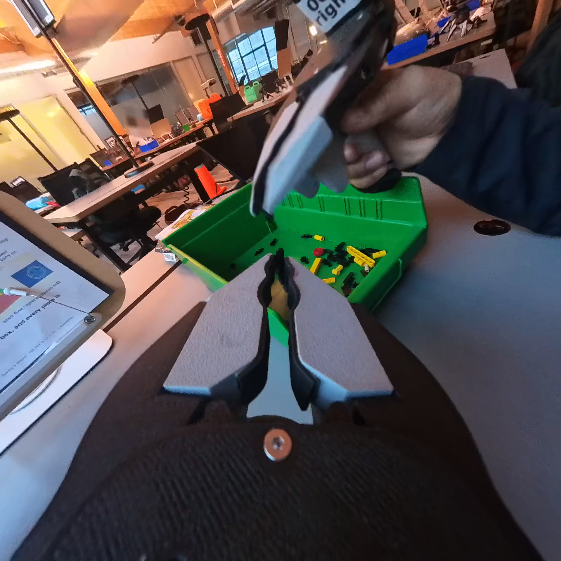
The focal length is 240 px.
Work out how far the spot at (519,58) is from the camera's viewpoint. Answer in inches.
94.7 in from the camera.
Checking: how far is the green bin @ (349,209) from the spot at (541,252)? Answer in inches.
I get 8.2 in.
What's the camera's distance to the spot at (247,169)? Answer in inches.
Depth: 30.7 in.
What is the depth value of the spot at (169,252)? Answer in inches.
It's roughly 19.4 in from the lens.
In this picture, how far from the camera is the green bin @ (349,209)? Answer in inches.
Depth: 12.7 in.
the camera and the spot at (364,167) more than 17 in apart?
no
